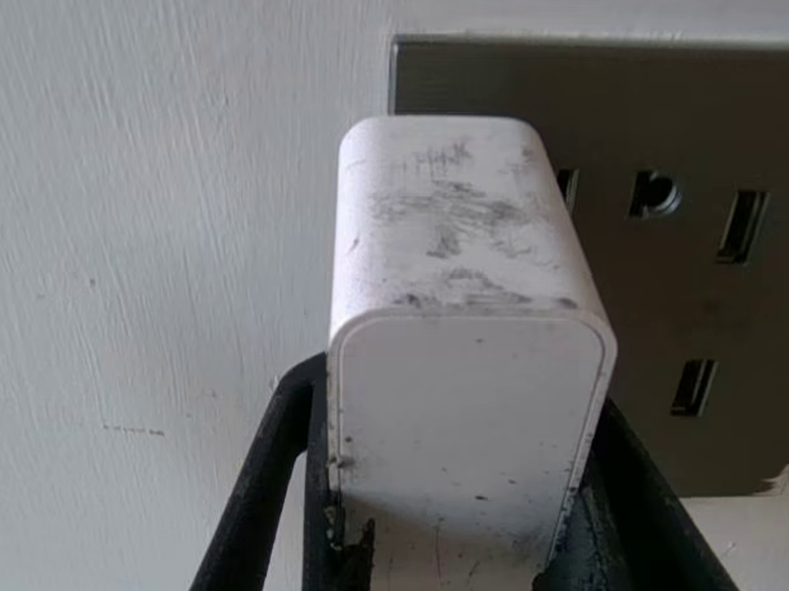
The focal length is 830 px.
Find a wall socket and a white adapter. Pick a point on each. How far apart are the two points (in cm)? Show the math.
Wall socket: pixel (736, 151), depth ≈ 13.1 cm
White adapter: pixel (470, 352), depth ≈ 8.6 cm
Gap across the image ≈ 6.0 cm
Depth gap = 13.1 - 8.6 = 4.5 cm
Total distance = sqrt(gap across the image^2 + depth gap^2) = sqrt(6.0^2 + 4.5^2) = 7.5 cm
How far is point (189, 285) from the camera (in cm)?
15.4
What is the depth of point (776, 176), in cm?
13.4
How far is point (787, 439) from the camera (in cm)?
16.5
